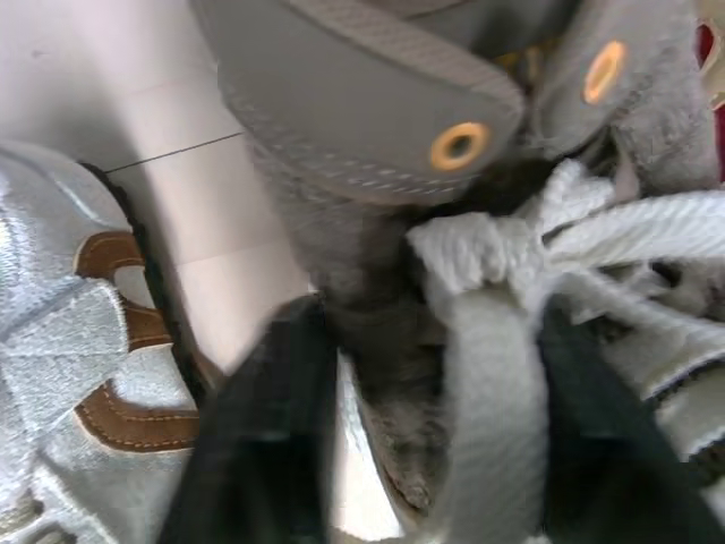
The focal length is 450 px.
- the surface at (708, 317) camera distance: 73 mm
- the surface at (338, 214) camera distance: 66 mm
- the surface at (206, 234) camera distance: 139 mm
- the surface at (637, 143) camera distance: 73 mm
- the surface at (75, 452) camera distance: 98 mm
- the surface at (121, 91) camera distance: 135 mm
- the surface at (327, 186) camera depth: 61 mm
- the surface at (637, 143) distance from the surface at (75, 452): 128 mm
